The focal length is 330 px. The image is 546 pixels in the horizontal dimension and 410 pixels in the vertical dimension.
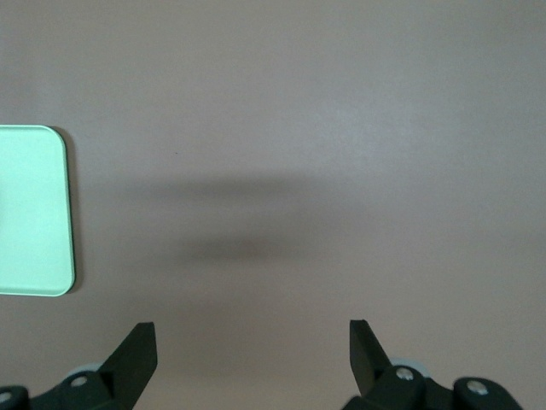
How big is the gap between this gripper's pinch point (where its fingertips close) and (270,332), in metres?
0.368

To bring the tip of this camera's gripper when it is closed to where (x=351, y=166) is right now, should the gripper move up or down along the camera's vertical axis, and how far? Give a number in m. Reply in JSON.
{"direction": "up", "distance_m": 0.115}

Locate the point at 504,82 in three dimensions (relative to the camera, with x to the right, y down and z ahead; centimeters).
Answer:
(30.2, -16.3, 43.1)

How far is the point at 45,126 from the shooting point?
1.593 feet

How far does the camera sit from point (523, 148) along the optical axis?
0.440 metres

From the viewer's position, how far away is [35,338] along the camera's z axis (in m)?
0.543

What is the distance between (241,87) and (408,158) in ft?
0.823

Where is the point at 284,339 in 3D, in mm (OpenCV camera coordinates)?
(15, 204, 506)

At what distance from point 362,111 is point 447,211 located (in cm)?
18.4

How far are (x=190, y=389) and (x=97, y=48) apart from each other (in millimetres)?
541

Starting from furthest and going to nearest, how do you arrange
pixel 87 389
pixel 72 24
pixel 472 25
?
pixel 72 24, pixel 472 25, pixel 87 389

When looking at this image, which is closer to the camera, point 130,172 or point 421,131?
point 421,131

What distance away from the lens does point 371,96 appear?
0.447 meters

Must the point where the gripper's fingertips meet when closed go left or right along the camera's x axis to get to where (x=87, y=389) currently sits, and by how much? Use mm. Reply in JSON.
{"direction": "left", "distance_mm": 46}

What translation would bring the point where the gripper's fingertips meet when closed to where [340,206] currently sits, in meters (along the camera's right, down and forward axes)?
(0.105, -0.060, 0.307)

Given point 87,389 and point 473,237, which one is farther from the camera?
point 473,237

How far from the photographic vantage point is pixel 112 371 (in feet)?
0.371

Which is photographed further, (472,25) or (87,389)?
(472,25)

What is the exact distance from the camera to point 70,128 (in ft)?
1.604

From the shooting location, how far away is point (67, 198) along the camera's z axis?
501 millimetres

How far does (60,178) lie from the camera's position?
0.498 meters

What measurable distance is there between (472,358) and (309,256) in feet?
0.938

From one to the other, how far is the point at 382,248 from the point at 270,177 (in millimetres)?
192

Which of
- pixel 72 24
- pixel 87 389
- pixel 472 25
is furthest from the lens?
pixel 72 24

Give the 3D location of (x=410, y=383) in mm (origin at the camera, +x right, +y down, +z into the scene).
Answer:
(41, 54, 99)

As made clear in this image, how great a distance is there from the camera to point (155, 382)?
21.06 inches

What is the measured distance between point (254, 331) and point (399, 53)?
0.449 metres
